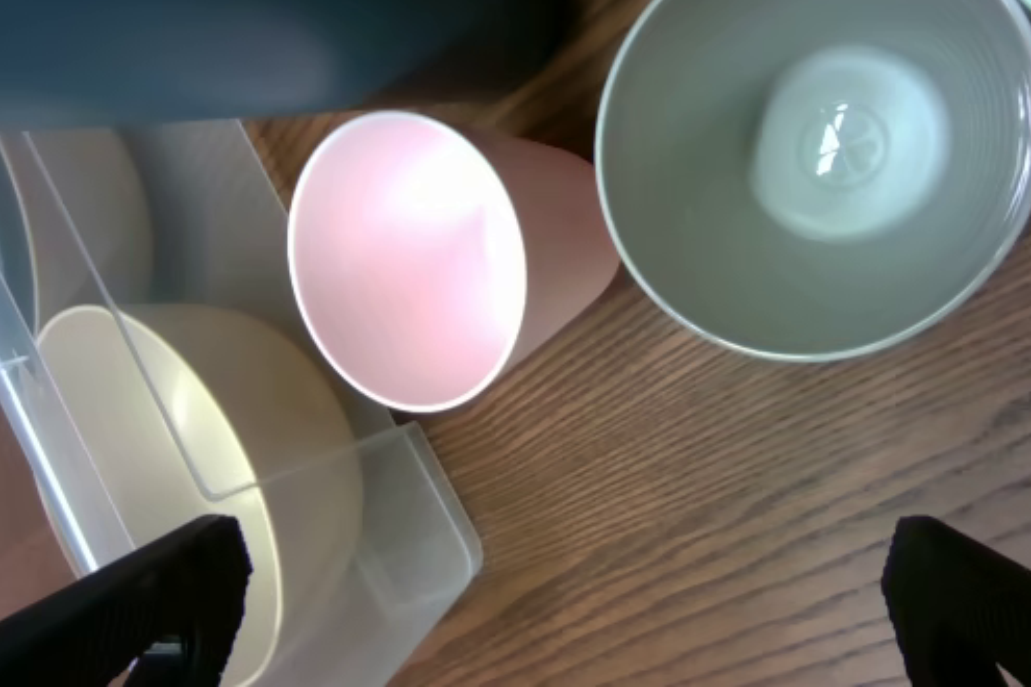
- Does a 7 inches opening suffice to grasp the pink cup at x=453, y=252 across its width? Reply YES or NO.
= YES.
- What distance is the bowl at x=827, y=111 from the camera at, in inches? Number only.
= 7.4
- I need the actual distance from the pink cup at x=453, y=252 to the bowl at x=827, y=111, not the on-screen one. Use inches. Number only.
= 4.7
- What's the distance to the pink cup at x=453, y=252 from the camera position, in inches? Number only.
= 8.6
